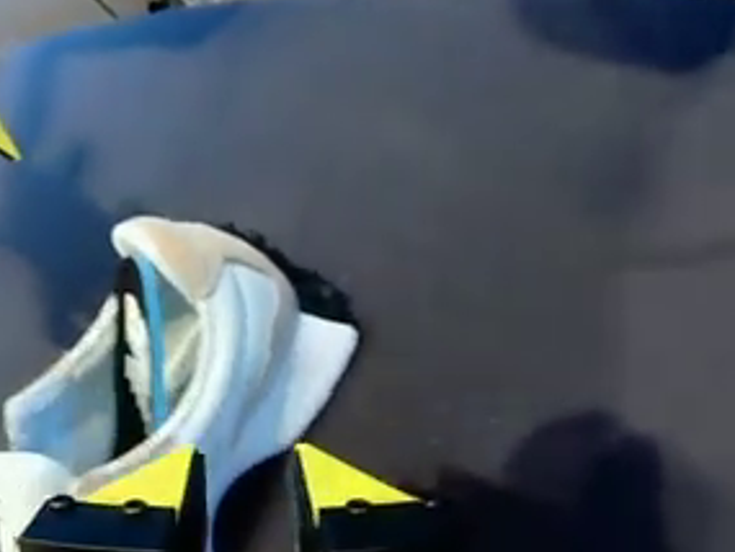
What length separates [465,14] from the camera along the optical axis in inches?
13.62

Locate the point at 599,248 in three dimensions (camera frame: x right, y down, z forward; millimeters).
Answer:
(114, -11, 250)

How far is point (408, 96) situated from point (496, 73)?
0.196 feet

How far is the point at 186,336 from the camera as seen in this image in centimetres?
21.3

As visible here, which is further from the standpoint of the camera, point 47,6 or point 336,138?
point 47,6

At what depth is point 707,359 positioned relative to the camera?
0.208m

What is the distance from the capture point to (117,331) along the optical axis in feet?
0.768

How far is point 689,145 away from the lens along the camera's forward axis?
24.6 cm

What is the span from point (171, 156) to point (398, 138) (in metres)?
0.204

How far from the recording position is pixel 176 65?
484 millimetres

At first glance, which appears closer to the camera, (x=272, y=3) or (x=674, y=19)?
(x=674, y=19)

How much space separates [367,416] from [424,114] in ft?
0.597

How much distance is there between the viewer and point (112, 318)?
238 millimetres

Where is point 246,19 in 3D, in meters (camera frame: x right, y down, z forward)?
(-0.106, -0.242, 0.464)

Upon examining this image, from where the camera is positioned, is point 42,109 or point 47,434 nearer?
point 47,434

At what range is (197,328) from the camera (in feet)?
0.699

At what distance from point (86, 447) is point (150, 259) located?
0.366 feet

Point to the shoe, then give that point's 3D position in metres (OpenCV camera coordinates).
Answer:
[199, 354], at (-0.066, 0.032, 0.210)
